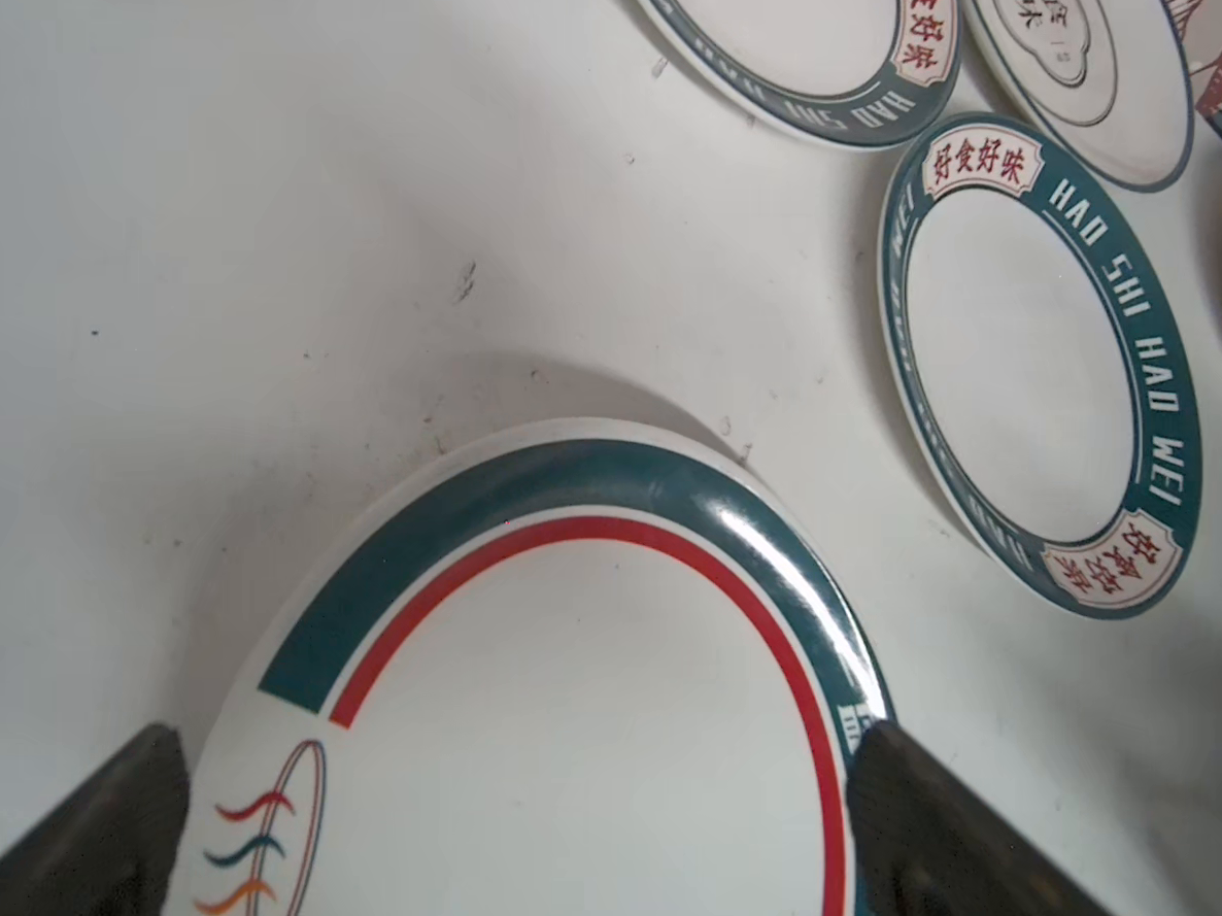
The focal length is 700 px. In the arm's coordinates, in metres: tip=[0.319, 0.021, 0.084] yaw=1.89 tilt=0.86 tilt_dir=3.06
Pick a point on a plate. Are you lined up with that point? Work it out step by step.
Plate: at (578, 612)
Where the gripper would land if it went straight down: (382, 698)
Gap right in the image: about 0.050 m
Gap up in the image: about 0.015 m
Image right, in the arm's axes = (cos(yaw), sin(yaw)) = (cos(1.89), sin(1.89)) = (-0.314, 0.949)
Image up, in the arm's axes = (-sin(yaw), cos(yaw)) = (-0.949, -0.314)
Move = gap right * image right + gap up * image up = 0.050 * (-0.314, 0.949) + 0.015 * (-0.949, -0.314) = (-0.030, 0.043) m
Goal = tip + move = (0.319, 0.021) + (-0.030, 0.043) = (0.289, 0.064) m
Length of the move = sqrt((-0.030)^2 + 0.043^2) = 0.052 m
Lined up (within 0.02 m)? 0.052 >= 0.02, so no
